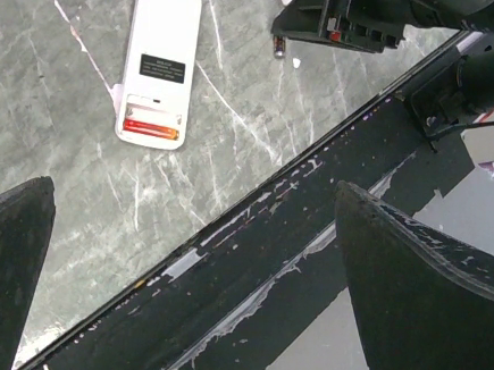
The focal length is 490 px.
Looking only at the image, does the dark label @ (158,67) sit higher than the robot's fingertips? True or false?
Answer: True
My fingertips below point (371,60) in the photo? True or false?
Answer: True
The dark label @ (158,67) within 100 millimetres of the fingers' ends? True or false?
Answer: False
